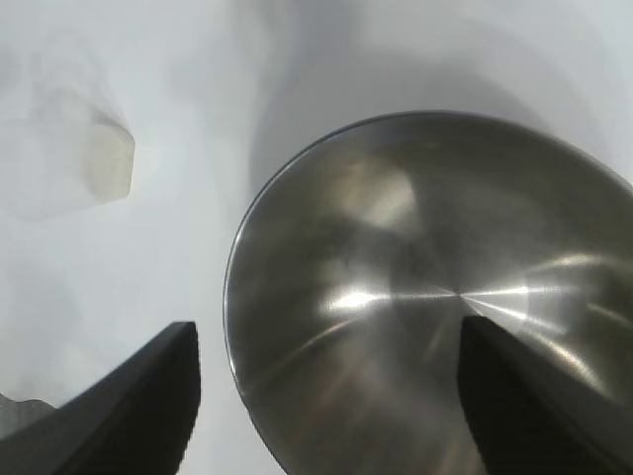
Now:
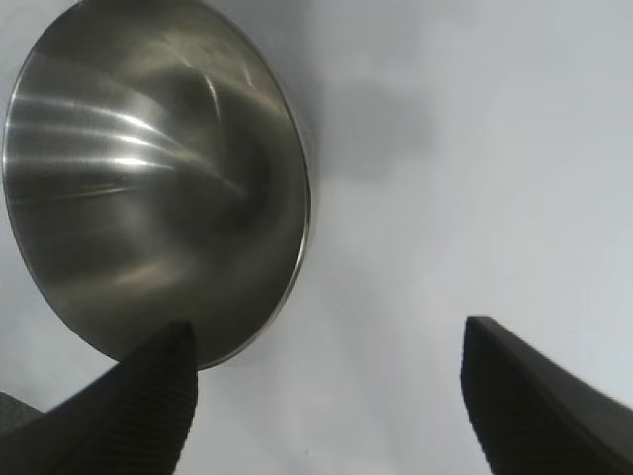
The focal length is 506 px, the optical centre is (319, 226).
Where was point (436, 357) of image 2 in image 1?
hidden
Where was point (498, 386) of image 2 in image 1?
on the gripper
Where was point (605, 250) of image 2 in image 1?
out of view
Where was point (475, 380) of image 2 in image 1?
on the gripper
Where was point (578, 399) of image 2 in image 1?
on the gripper
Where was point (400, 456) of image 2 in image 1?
out of view
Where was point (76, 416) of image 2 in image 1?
on the gripper
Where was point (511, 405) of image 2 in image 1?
on the gripper
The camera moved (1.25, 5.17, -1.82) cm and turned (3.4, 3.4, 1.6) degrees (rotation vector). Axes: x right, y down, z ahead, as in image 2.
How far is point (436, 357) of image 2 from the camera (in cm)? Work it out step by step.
In image 1: hidden, so can't triangulate
Depth: about 33.2 cm
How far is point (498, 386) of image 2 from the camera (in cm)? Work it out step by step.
In image 1: it moves with the camera, so can't triangulate
Depth: about 10.0 cm
